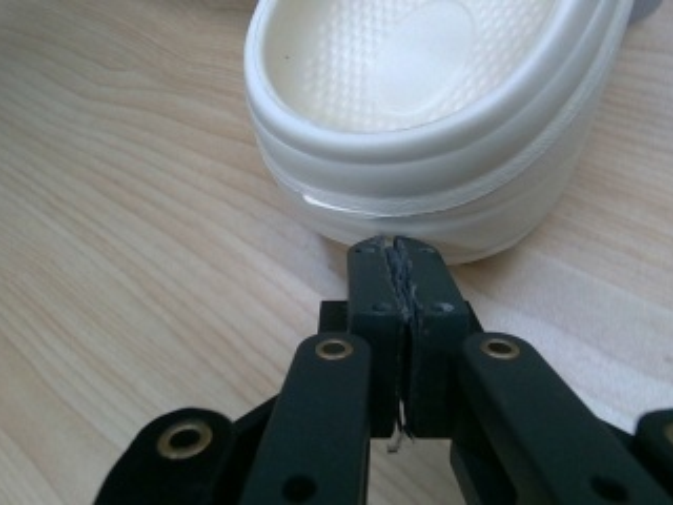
How far into the scene is the spot at pixel (585, 306), counting from the camera?
Options: 17.9 cm | 12.3 cm | 8.5 cm
12.3 cm

What's the distance from my viewpoint to the spot at pixel (253, 196)?
Options: 17.0 cm | 32.9 cm
17.0 cm

I'm trying to figure out if the spot at pixel (68, 219) or the spot at pixel (629, 243) is closer to the camera. Which?
Options: the spot at pixel (629, 243) | the spot at pixel (68, 219)
the spot at pixel (629, 243)

What's the front-to-back distance from the spot at pixel (310, 249) to the spot at pixel (236, 129), relative to the camera?
Options: 3.2 cm | 1.6 cm | 0.8 cm | 0.4 cm
3.2 cm

I'm wondering how far the spot at pixel (310, 249) is from the spot at pixel (629, 243).
Options: 16.4 cm | 9.6 cm | 27.9 cm | 47.6 cm
9.6 cm

Estimate the distance between the camera and the spot at pixel (211, 407).
Options: 7.2 cm | 14.2 cm
14.2 cm

What's the spatial distance between the spot at pixel (68, 219) and the spot at pixel (253, 196)?
Options: 12.5 cm | 8.3 cm
8.3 cm

